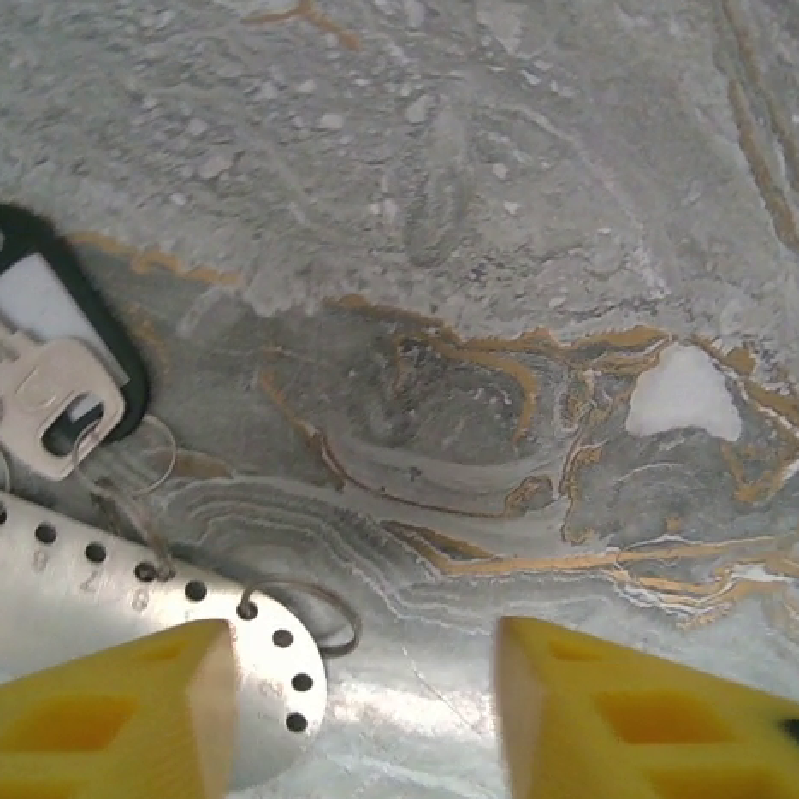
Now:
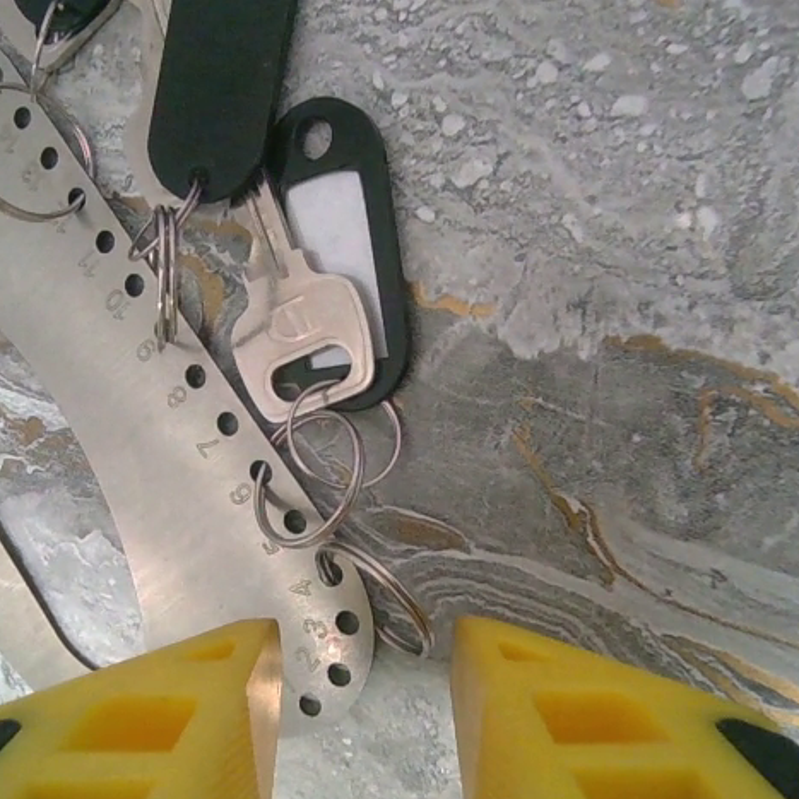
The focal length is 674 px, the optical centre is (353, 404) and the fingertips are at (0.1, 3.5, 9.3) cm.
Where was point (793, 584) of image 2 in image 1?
[463, 470]
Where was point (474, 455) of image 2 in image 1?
[230, 397]
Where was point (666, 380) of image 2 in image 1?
[370, 328]
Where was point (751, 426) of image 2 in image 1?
[429, 359]
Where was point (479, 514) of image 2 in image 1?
[237, 445]
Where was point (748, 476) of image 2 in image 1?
[430, 395]
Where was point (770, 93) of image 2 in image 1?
[425, 119]
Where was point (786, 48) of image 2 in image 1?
[432, 89]
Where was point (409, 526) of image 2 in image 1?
[180, 462]
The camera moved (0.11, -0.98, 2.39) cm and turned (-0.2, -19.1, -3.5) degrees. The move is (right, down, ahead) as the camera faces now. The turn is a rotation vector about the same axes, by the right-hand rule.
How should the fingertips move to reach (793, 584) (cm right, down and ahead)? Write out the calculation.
Match in image 1: (463, 470)
Lens distortion: small
Corrected for the turn = (463, 470) rotated by (0.2, 19.1, 3.5) degrees = (712, 490)
Parallax in y = 490 - 584 = -94 px
Pixels from centre = 490 - 404 = 86 px
Depth = (focal length × move down - pixels from centre × move ahead) / parallax = (674 × (-0.98) - 86 × 2.39) / (-94) = (-660.52 - 205.54) / (-94) = -866.06 / (-94) = 9.2 cm
Right of the camera = (x - centre x) × depth / focal length = (793 - 353) × 9.2 / 674 = 6.0 cm
Down from the camera = (y - centre y) × depth / focal length = (584 - 404) × 9.2 / 674 = 2.5 cm
From the fingertips = (right, down, depth) - fingertips = (6.0, 2.5, 9.2) - (0.1, 3.5, 9.3) = (5.9, -1.0, -0.1) cm
If I closed now, would that point be between the fingertips? no
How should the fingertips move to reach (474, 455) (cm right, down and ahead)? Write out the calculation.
Match in image 1: (230, 397)
Lens distortion: small
Corrected for the turn = (230, 397) rotated by (0.2, 19.1, 3.5) degrees = (457, 394)
Parallax in y = 394 - 455 = -61 px
Pixels from centre = 394 - 404 = -10 px
Depth = (focal length × move down - pixels from centre × move ahead) / parallax = (674 × (-0.98) - (-10) × 2.39) / (-61) = (-660.52 - (-23.9)) / (-61) = -636.62 / (-61) = 10.4 cm
Right of the camera = (x - centre x) × depth / focal length = (474 - 353) × 10.4 / 674 = 1.9 cm
Down from the camera = (y - centre y) × depth / focal length = (455 - 404) × 10.4 / 674 = 0.8 cm
From the fingertips = (right, down, depth) - fingertips = (1.9, 0.8, 10.4) - (0.1, 3.5, 9.3) = (1.8, -2.7, 1.1) cm
If I closed now, would that point be between the fingertips? no
